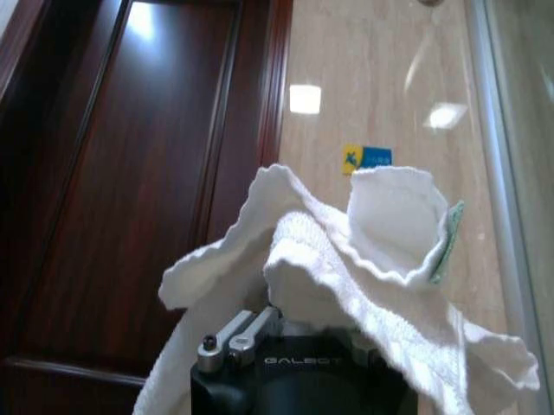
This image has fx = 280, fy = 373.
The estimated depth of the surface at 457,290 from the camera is 52 centimetres.
